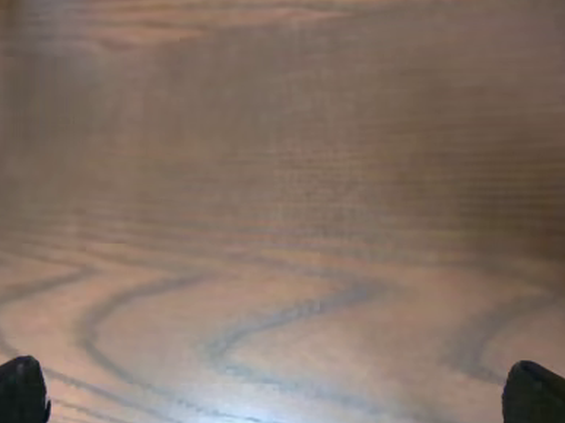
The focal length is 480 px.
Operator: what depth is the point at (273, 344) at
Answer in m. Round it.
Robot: 0.27
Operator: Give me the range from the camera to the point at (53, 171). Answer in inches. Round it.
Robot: 14
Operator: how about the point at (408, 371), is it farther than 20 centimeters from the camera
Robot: Yep
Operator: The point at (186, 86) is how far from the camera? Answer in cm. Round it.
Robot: 34
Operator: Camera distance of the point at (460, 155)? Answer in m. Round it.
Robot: 0.27
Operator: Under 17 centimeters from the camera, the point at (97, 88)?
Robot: Nope
